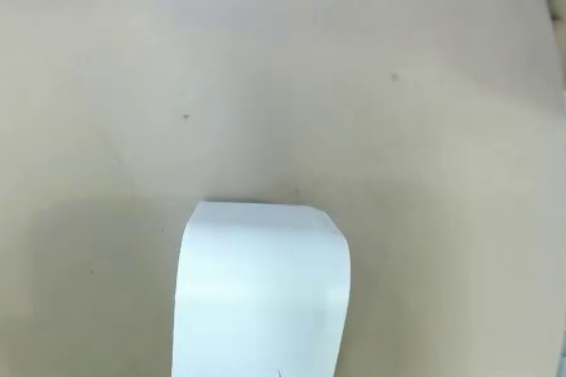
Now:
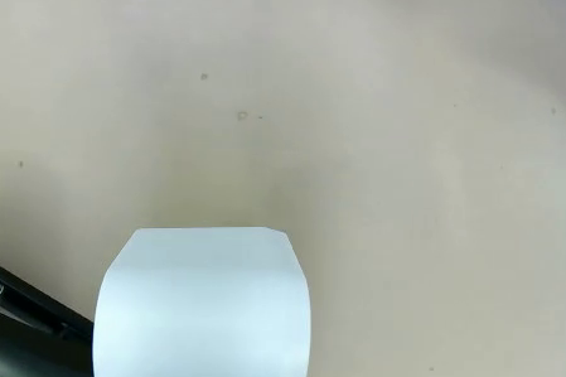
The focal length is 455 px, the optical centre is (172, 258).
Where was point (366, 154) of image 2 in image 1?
[66, 210]
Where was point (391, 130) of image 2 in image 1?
[92, 174]
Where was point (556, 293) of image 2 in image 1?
[468, 355]
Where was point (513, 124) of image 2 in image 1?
[304, 118]
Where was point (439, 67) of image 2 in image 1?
[146, 72]
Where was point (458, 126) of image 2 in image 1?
[196, 145]
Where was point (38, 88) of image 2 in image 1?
out of view
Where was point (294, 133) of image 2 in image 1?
out of view
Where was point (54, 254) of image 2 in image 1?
out of view
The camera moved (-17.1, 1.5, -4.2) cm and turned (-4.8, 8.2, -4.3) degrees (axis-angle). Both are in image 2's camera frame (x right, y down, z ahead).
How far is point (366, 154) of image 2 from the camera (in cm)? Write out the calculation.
Match in image 1: (66, 210)
Lens distortion: too large to triangulate
Depth by eye ≈ 22.1 cm
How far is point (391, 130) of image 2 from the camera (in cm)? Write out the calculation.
Match in image 1: (92, 174)
Lens distortion: too large to triangulate
Depth by eye ≈ 21.6 cm
